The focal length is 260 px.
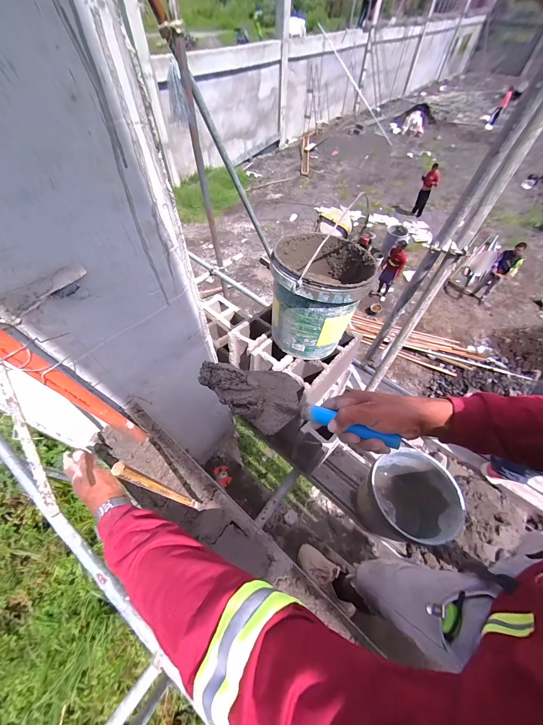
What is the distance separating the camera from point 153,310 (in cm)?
55.1

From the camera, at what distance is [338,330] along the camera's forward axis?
881 millimetres

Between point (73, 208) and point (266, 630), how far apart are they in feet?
1.73

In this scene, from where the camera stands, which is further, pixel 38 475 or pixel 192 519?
pixel 192 519

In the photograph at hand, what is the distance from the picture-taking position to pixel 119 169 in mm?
370

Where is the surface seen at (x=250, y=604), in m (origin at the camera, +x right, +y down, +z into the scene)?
(-0.019, 0.224, 0.242)

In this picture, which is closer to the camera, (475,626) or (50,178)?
(50,178)

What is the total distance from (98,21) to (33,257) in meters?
0.27

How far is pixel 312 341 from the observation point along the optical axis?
87.8 cm

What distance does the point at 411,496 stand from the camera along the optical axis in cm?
115.2

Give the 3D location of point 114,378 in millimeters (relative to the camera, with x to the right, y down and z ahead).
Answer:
(-347, 36, 580)

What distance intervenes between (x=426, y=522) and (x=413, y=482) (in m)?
0.15

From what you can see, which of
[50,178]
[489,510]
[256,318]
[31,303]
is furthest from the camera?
[489,510]

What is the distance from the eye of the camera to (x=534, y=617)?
325mm

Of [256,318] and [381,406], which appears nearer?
[381,406]

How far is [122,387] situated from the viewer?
0.61m

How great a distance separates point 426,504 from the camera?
3.636ft

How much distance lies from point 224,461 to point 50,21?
1.46 m

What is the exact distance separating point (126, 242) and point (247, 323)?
65.1cm

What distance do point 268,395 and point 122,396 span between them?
378 millimetres

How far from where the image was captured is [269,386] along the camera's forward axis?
18.59 inches

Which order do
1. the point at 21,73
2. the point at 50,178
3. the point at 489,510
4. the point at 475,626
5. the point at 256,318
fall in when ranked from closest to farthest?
1. the point at 21,73
2. the point at 50,178
3. the point at 475,626
4. the point at 256,318
5. the point at 489,510

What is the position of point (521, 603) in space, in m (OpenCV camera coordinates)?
(0.333, 0.321, 0.348)
